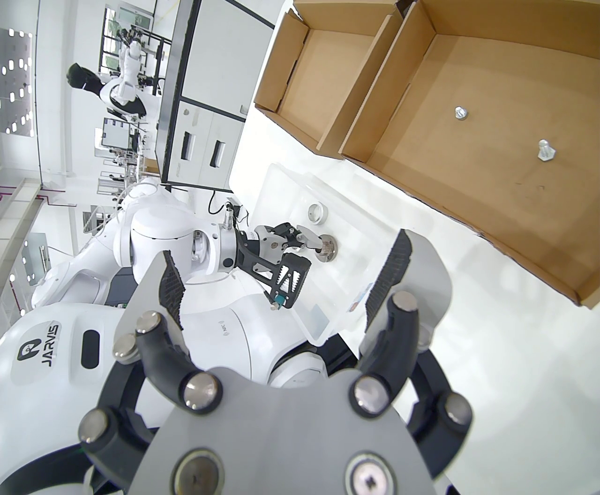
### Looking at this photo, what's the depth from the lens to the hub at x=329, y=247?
431 mm

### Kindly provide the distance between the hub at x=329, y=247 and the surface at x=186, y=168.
800 mm

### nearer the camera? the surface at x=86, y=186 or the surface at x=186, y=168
The surface at x=186, y=168

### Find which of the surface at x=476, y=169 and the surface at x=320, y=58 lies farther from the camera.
The surface at x=320, y=58

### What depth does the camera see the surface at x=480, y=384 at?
251 mm

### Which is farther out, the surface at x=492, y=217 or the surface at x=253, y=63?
The surface at x=253, y=63

